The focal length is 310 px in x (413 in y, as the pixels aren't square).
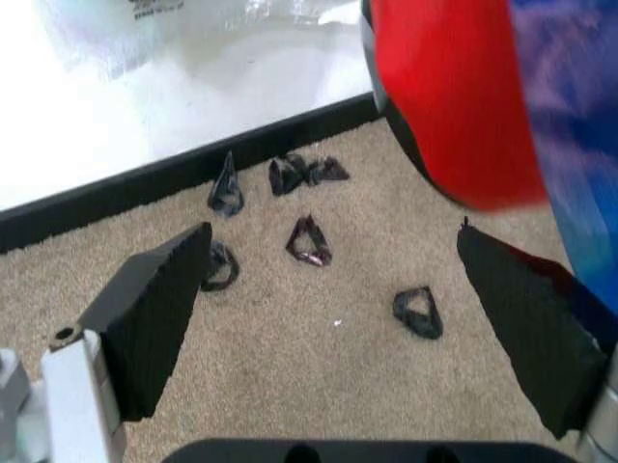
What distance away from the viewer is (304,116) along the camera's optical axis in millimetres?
509

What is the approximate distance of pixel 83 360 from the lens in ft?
0.216

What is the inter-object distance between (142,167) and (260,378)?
27.1cm

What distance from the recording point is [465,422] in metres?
0.356

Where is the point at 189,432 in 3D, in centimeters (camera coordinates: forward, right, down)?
(33.4, -12.7, 15.9)

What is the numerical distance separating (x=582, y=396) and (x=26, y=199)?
0.529 metres

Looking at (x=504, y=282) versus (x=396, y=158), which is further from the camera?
(x=396, y=158)

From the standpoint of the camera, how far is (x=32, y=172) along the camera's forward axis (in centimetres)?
37.4

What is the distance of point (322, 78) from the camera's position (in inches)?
19.05

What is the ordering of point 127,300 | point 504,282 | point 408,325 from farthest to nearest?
point 408,325 > point 504,282 > point 127,300

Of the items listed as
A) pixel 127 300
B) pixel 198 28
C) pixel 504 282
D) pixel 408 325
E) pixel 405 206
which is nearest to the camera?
pixel 127 300

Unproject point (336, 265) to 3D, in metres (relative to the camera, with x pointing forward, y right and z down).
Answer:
(0.442, 0.040, 0.033)

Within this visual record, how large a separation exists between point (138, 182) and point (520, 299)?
465mm

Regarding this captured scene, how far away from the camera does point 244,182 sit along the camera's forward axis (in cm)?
49.6

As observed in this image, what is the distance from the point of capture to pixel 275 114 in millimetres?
484

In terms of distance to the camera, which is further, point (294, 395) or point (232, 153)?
point (232, 153)

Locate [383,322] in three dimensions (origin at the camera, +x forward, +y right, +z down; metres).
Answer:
(0.407, 0.098, 0.086)

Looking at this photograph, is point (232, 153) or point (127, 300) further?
point (232, 153)

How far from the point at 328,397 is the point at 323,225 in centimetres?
18.9

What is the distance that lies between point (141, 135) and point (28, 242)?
19.2cm

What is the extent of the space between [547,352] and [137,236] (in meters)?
0.473

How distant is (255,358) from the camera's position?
0.376 m

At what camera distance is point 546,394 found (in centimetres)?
8.4
